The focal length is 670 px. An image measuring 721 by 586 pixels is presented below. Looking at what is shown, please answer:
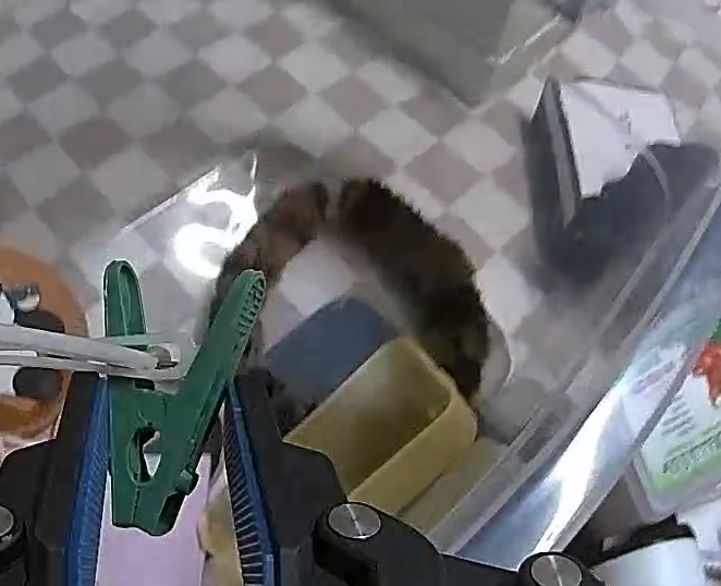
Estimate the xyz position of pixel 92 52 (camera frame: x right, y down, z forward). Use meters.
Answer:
(-0.186, -0.171, 0.428)

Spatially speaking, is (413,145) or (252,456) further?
(413,145)

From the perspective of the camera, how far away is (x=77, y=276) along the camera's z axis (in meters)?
0.346

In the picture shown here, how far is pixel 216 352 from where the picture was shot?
0.390 ft

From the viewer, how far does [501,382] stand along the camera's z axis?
35.4 cm

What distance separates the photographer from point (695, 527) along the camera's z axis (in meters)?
0.320

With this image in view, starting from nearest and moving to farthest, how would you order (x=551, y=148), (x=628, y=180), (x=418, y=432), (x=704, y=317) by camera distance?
(x=704, y=317), (x=418, y=432), (x=628, y=180), (x=551, y=148)

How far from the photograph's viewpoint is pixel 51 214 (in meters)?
0.362

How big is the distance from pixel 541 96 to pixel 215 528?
13.09 inches

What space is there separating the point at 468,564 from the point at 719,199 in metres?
0.125

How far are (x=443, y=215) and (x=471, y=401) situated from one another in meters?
0.123

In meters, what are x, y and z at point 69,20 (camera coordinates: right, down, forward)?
(-0.214, -0.208, 0.444)

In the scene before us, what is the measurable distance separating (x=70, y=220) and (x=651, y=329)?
0.326 m

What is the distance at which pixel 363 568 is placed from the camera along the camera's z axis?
0.077 metres

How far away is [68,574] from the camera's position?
0.233 feet

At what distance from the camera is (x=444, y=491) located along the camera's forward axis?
0.270m

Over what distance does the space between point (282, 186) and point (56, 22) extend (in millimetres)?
234

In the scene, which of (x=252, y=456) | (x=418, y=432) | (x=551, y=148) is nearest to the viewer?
(x=252, y=456)

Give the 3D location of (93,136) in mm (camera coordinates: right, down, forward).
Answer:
(-167, -99, 393)

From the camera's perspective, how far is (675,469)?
272 mm

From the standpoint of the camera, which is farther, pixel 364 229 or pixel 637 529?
pixel 364 229

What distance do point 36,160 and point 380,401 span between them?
26.5 cm

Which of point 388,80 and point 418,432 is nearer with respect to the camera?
point 418,432
